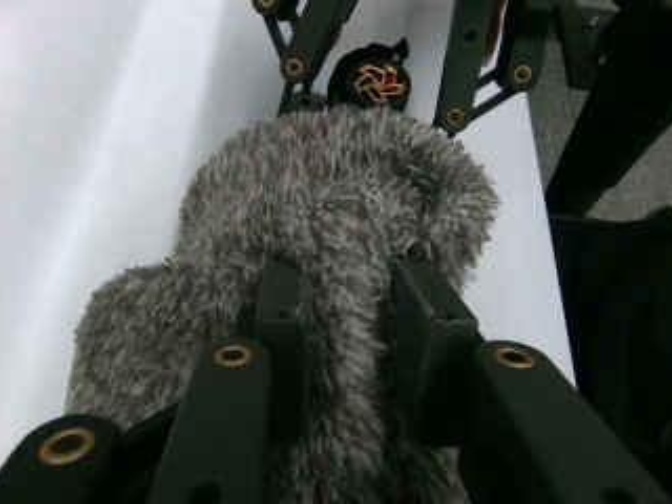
depth of the spot at (3, 24)
Answer: approximately 22.1 centimetres
Checking: how far is the spot at (555, 118) from my camera right now?
Answer: approximately 113.9 centimetres
In this picture, how far from the camera is the spot at (406, 479)?
Answer: approximately 8.2 centimetres
distance the spot at (555, 118) and the spot at (309, 76)
Answer: approximately 115.3 centimetres
Estimate how far from the lens the spot at (362, 45) is.
Answer: approximately 24.4 centimetres
Let me know the depth of the spot at (26, 78).
Answer: approximately 21.1 centimetres
Of the spot at (586, 326) and the spot at (309, 76), which sits deeper in the scene?
Answer: the spot at (586, 326)
